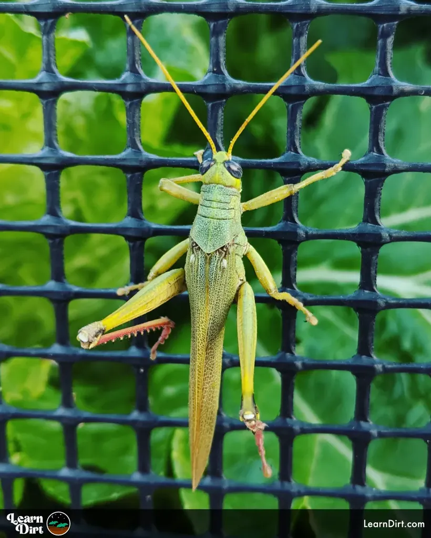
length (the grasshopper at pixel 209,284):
7.2 cm.
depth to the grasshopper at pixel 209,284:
11.2 cm.
